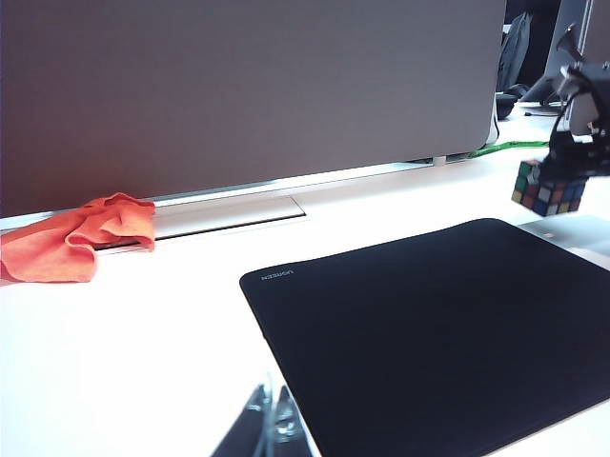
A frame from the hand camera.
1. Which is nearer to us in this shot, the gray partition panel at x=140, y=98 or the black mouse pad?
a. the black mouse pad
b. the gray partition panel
a. the black mouse pad
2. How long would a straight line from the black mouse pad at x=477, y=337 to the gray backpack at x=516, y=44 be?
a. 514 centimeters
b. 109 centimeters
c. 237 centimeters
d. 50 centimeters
c. 237 centimeters
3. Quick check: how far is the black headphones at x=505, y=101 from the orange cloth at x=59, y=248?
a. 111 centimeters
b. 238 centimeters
a. 111 centimeters
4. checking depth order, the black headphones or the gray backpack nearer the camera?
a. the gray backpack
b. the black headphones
b. the black headphones
